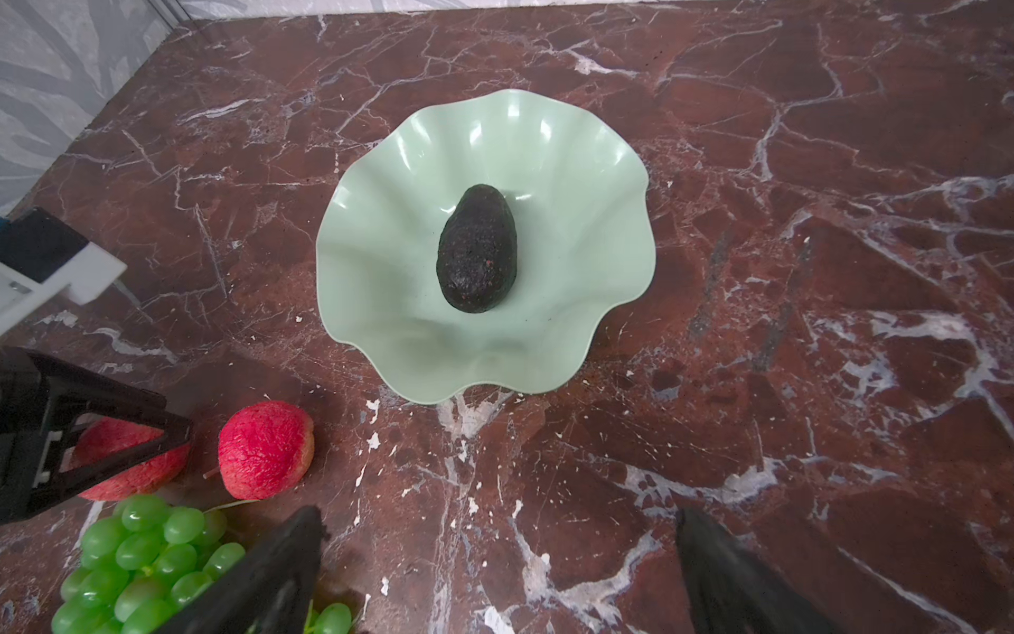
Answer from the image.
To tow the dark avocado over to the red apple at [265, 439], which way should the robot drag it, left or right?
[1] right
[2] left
[2] left
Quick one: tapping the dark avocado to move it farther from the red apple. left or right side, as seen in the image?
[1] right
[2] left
[2] left
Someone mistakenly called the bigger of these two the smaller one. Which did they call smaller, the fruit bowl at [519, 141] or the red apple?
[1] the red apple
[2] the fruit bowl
[2] the fruit bowl
